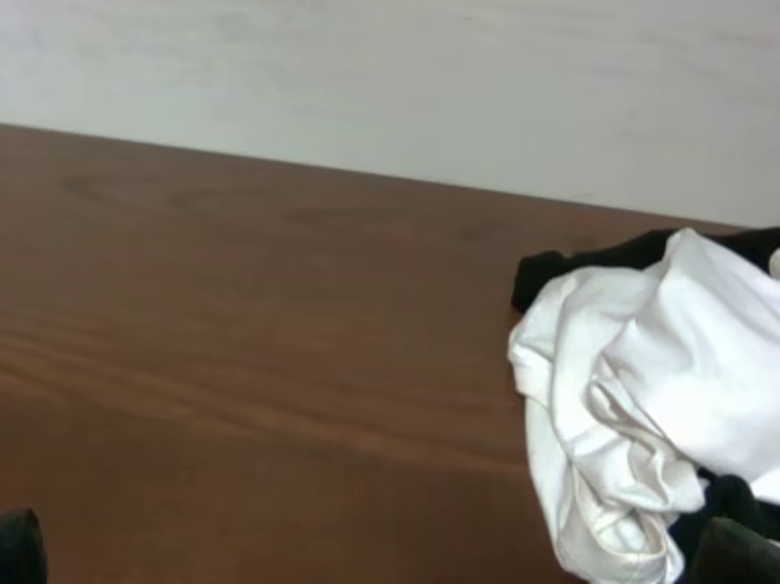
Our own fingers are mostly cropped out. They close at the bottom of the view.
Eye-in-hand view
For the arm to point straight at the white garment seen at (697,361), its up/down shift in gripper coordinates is 5.7 centimetres down.
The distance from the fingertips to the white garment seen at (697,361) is 23.3 centimetres.
